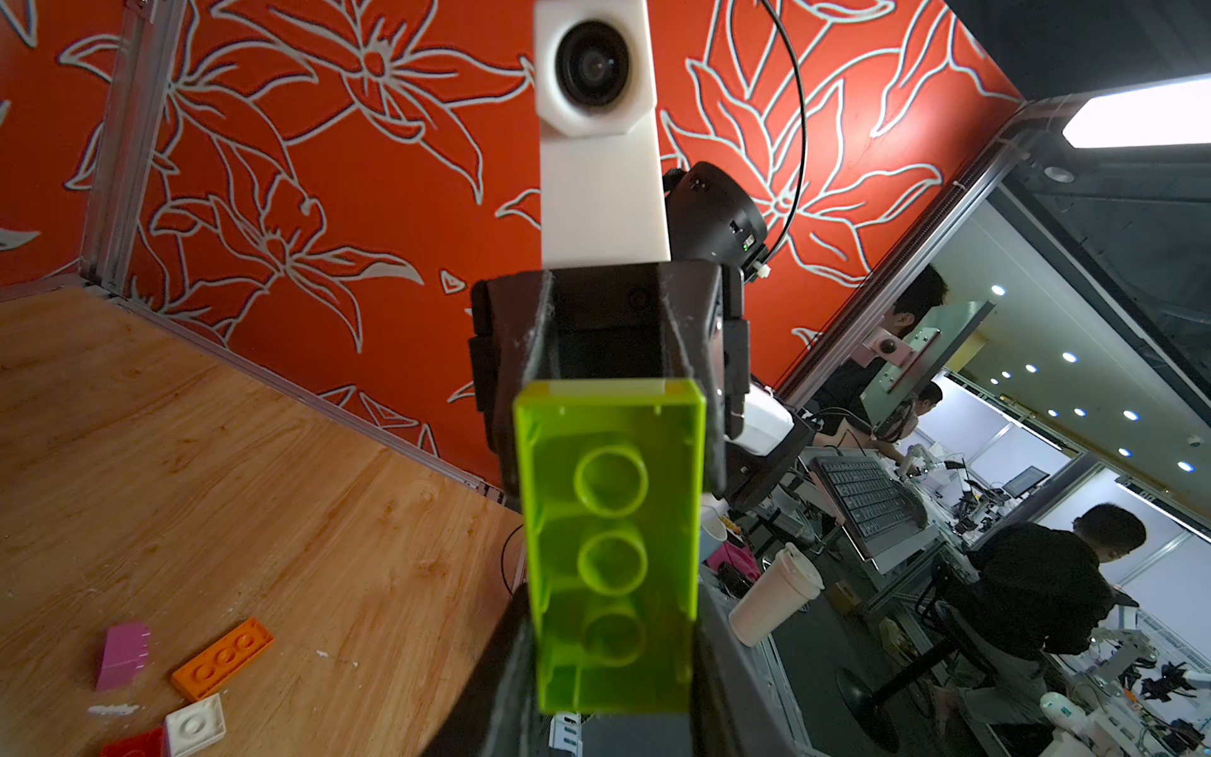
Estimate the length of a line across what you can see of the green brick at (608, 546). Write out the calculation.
Physical span ≈ 3.2 cm
Endpoints: (527, 546), (697, 546)
Apparent span = 697 - 527 = 170 px
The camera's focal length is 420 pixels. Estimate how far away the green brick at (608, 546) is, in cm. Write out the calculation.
Distance = focal length · physical span / apparent span = 420 · 3.2 / 170 = 7.9 cm
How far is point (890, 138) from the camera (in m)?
0.62
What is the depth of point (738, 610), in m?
0.84
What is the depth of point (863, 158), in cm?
62.9
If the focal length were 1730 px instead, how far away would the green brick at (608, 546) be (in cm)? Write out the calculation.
Distance = focal length · physical span / apparent span = 1730 · 3.2 / 170 = 32.6 cm
